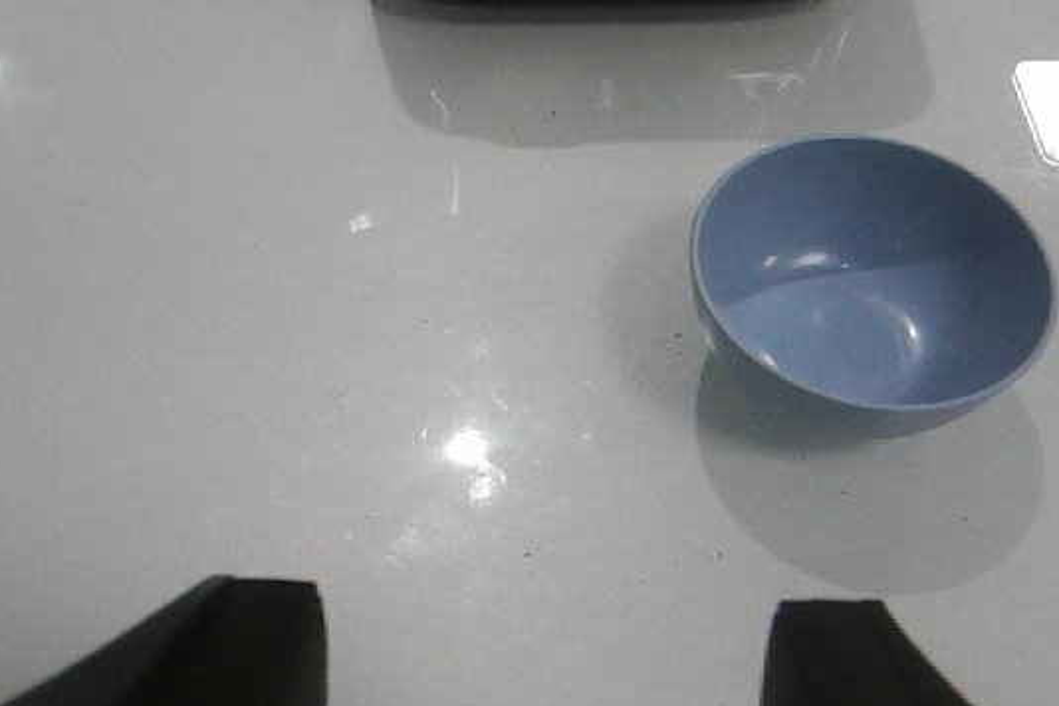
What's the minimum gripper opening that fits around the blue bowl in cm? Answer in JSON.
=> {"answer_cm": 13.2}
